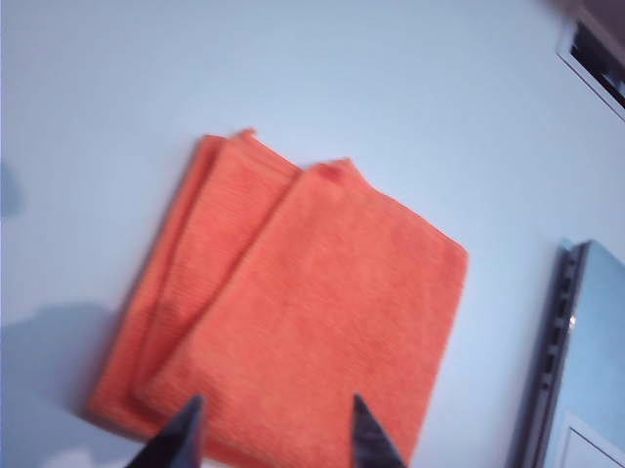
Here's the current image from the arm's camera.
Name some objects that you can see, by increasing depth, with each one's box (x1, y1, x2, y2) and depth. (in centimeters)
- red folded cloth: [90, 132, 466, 467]; 21.8 cm
- black and white device: [558, 0, 625, 121]; 45.8 cm

